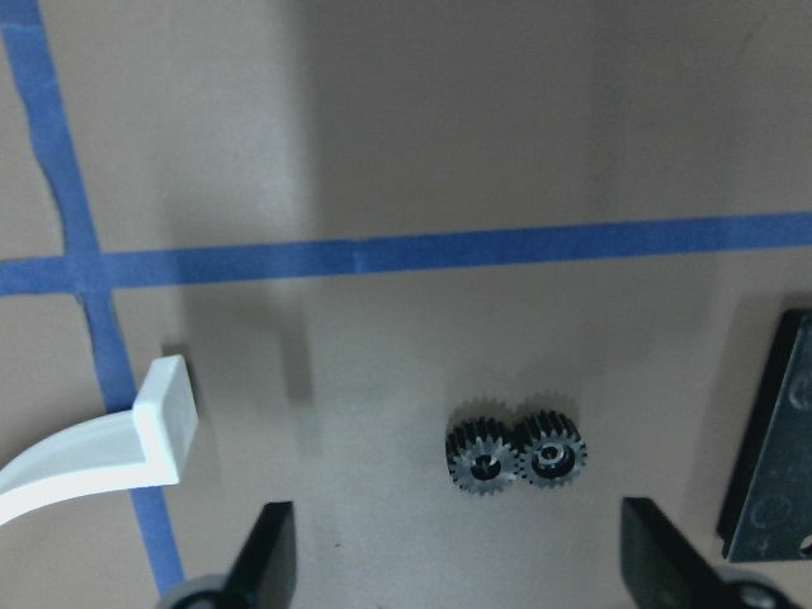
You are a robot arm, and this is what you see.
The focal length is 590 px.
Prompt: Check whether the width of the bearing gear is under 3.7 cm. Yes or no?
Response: Yes

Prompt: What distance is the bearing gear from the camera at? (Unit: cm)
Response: 17.9

